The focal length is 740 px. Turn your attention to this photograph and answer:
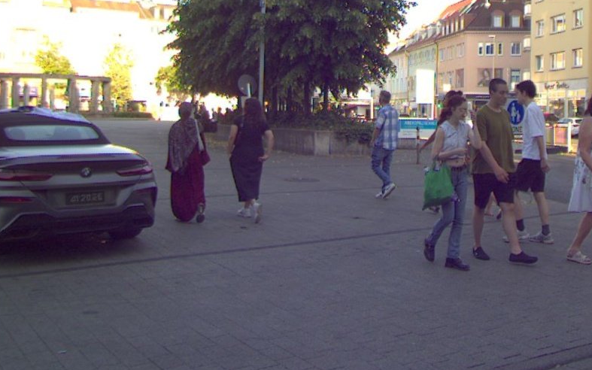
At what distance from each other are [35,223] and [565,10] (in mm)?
60200

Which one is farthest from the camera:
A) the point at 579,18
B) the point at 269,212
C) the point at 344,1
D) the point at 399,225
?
the point at 579,18

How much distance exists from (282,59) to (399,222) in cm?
1380

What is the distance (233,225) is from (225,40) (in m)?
16.2

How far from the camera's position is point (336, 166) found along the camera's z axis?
1646 cm

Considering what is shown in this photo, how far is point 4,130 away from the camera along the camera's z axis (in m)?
7.17

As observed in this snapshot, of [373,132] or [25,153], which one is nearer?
[25,153]

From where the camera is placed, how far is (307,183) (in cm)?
1318

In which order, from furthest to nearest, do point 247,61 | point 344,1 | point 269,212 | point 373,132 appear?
1. point 247,61
2. point 344,1
3. point 373,132
4. point 269,212

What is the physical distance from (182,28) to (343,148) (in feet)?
30.7

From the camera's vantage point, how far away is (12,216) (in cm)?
704

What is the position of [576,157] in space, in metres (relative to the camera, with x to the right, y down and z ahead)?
(2.82, -0.26, 7.26)

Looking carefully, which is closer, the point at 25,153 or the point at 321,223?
the point at 25,153

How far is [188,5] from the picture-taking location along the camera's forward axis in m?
26.0

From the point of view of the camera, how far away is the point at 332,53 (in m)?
21.1

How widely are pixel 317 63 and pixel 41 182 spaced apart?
53.7 feet

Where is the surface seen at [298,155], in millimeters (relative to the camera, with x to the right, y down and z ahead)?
(78, -746, 18959)

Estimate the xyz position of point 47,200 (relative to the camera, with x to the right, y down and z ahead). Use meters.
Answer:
(-2.33, 0.12, 7.23)

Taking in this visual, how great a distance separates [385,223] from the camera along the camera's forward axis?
9.14 metres

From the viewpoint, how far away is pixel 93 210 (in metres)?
7.51

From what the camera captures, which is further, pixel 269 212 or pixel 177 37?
pixel 177 37

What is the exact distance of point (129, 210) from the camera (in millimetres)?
7761

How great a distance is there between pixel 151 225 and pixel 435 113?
3684 mm
